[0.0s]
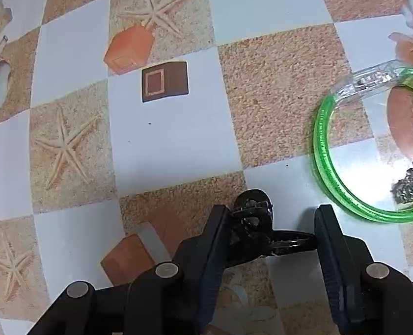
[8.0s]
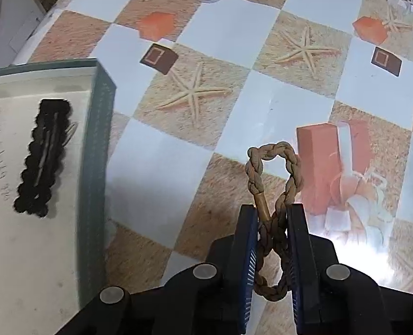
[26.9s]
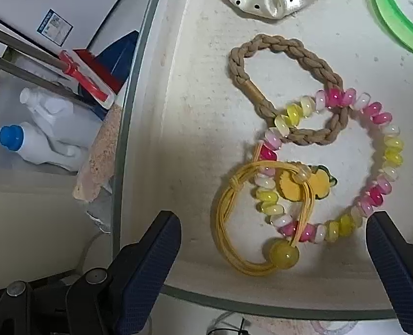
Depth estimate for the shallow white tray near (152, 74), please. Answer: About 14.3 cm
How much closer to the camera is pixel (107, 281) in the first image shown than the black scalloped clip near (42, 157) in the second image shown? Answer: 3.9 cm
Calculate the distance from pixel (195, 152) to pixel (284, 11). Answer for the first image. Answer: About 9.0 cm
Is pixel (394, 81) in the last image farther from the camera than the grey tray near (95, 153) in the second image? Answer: No
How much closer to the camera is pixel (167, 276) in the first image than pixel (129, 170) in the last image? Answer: 5.4 cm
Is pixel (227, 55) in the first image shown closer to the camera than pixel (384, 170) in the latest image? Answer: No
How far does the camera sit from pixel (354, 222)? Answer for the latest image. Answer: About 12.6 cm
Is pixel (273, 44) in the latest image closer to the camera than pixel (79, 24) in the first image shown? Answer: Yes
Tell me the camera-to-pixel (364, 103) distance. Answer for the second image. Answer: About 19.2 cm
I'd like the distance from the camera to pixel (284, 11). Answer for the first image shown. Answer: About 14.5 cm
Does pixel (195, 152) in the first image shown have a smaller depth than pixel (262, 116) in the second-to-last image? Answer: Yes
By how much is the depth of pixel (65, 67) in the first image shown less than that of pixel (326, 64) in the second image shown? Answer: 3.2 cm
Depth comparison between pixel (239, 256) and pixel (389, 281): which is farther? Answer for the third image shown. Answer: Pixel (239, 256)
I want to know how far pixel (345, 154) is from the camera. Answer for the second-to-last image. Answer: About 18.4 cm
